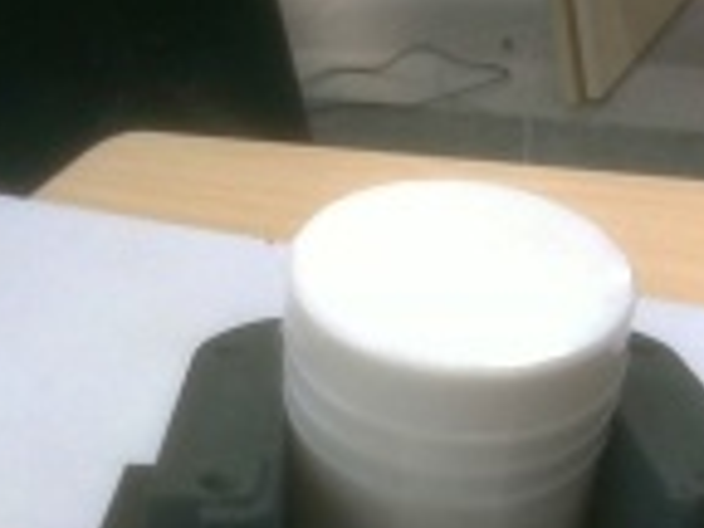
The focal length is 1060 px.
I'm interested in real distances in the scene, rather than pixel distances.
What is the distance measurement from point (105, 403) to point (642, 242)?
20.4cm

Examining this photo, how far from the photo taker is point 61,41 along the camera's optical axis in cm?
116.8

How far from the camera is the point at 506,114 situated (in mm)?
1806

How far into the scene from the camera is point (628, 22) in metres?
1.791

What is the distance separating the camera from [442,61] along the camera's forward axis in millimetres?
2016

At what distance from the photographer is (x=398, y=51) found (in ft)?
6.895

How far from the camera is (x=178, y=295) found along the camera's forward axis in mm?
409

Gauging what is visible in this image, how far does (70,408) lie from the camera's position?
0.366 m

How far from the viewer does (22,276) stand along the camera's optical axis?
0.449 metres

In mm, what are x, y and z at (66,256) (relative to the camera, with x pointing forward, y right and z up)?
(453, -123, 3)

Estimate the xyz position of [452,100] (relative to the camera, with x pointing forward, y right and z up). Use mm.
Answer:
(1890, 175, 284)

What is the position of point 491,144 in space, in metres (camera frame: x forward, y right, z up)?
(1.741, 0.225, 0.191)

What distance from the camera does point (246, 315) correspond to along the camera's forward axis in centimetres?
38.5
